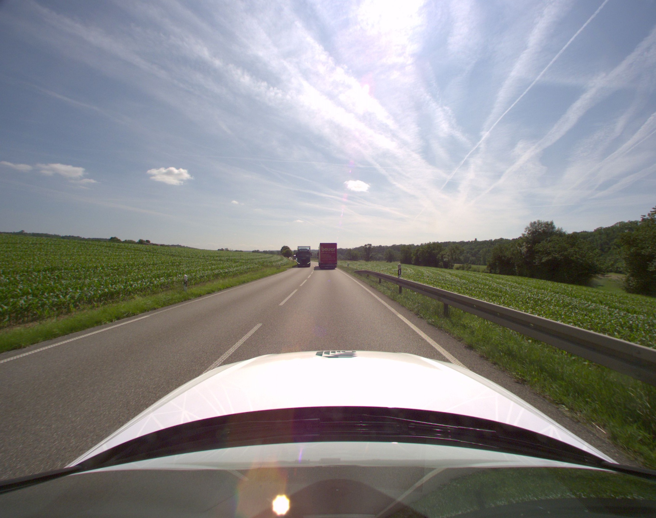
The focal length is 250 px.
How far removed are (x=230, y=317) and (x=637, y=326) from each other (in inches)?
647

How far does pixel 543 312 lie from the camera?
1342cm

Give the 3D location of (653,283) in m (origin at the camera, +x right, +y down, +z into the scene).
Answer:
(36.10, 2.89, 27.58)

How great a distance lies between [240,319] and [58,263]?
24746 mm

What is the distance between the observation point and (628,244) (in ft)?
96.3

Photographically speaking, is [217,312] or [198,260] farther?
[198,260]

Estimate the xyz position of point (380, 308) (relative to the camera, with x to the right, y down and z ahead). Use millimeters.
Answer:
(1460, 1521, 7483)

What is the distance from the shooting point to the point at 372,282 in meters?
13.8

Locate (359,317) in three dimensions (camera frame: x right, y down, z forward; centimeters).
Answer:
(67, 153, 628)

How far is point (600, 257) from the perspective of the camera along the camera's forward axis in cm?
4089

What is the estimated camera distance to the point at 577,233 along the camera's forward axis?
43.1 metres

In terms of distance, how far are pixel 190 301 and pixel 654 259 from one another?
42198 mm

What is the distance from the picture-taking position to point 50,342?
4857 millimetres

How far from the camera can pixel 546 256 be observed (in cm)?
4660

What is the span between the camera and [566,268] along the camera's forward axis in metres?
43.6

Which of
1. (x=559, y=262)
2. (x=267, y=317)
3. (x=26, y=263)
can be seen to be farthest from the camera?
(x=559, y=262)

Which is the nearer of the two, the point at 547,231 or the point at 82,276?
the point at 82,276

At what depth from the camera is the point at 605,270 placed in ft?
122

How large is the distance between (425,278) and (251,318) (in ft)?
94.4

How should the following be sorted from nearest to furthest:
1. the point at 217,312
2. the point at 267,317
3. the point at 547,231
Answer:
the point at 267,317 → the point at 217,312 → the point at 547,231

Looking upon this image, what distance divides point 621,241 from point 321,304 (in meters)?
42.0

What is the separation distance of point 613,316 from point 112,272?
3109cm

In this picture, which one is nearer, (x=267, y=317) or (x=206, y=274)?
(x=267, y=317)
